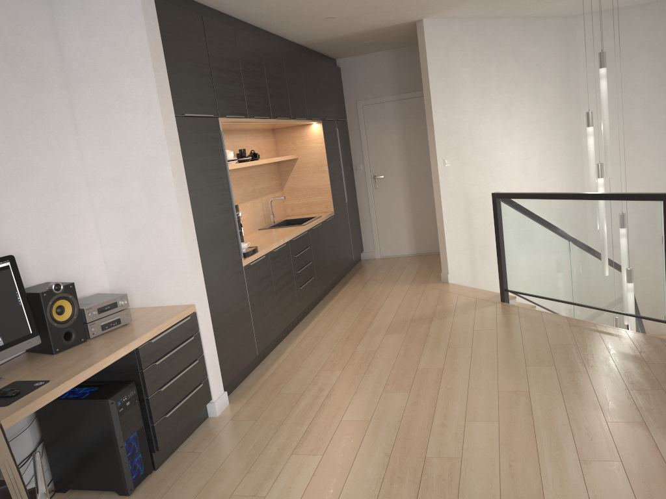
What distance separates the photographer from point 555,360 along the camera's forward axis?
3.83m

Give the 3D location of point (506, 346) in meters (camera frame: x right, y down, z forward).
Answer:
(1.26, 0.71, 4.20)

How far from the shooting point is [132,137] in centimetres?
345

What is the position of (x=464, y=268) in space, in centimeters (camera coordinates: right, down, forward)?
(143, 20, 624)

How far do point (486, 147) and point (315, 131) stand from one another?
6.29 ft

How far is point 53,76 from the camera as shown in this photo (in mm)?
3387

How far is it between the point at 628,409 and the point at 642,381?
38cm

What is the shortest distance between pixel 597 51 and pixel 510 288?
3.46m

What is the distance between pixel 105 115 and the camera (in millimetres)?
3466

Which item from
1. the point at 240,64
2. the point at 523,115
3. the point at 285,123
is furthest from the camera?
the point at 523,115

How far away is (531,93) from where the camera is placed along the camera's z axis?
651 centimetres

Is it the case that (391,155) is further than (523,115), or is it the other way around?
(391,155)

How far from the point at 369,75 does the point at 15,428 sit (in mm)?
5941

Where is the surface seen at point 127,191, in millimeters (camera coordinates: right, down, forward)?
(-1257, -353, 3534)

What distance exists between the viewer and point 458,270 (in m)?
6.20

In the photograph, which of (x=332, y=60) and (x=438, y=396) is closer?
(x=438, y=396)

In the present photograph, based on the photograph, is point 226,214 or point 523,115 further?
point 523,115

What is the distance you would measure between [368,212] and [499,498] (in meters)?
5.61

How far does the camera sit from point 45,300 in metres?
2.87

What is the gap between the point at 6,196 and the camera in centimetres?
299

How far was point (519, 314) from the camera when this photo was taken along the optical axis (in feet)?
15.9

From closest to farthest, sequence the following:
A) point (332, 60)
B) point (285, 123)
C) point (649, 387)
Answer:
point (649, 387), point (285, 123), point (332, 60)

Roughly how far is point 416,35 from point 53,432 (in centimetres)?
550
